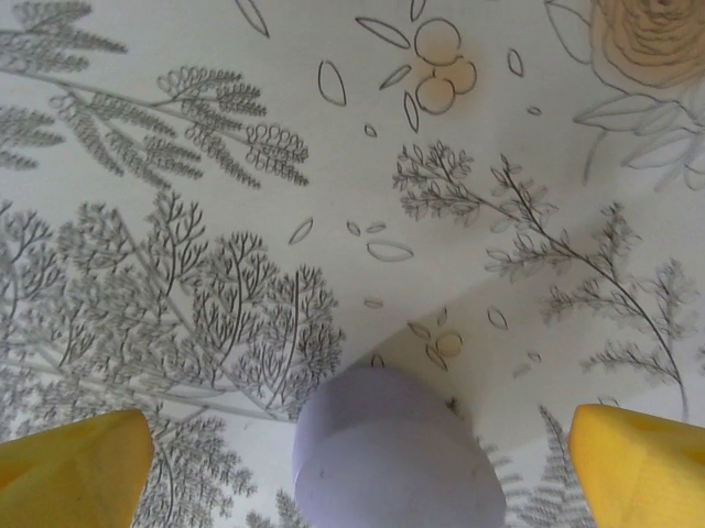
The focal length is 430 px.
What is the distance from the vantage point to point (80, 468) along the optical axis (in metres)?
0.070

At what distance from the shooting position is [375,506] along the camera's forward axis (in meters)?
0.098

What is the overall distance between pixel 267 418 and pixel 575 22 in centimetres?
11.9

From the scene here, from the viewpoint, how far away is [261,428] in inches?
4.62

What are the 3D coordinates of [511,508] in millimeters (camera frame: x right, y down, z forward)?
(53, 83, 144)

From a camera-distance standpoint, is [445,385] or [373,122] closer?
[373,122]

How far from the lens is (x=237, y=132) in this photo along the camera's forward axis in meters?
0.088

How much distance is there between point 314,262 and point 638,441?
0.071 meters

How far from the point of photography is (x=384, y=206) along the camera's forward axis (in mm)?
98

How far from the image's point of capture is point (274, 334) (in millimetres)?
107

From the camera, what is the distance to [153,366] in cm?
10.6

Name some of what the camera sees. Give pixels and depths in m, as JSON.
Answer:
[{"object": "lavender case", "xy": [391, 451], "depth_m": 0.093}]

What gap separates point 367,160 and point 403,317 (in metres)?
0.041

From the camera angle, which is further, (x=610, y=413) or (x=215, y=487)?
(x=215, y=487)

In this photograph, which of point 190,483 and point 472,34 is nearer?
point 472,34

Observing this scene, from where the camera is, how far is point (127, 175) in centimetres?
8.8

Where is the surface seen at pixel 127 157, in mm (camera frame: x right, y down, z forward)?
(-47, -22, 87)
